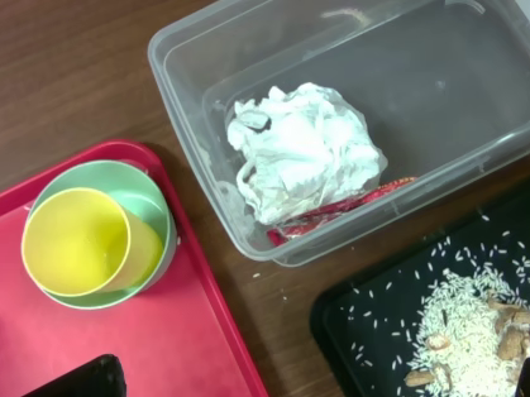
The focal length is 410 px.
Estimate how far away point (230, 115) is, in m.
0.376
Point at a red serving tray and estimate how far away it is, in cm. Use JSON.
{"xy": [4, 340], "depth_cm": 35.5}
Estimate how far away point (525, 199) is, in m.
0.354
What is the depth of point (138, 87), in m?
0.396
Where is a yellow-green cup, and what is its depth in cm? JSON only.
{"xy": [91, 247], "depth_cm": 32.8}
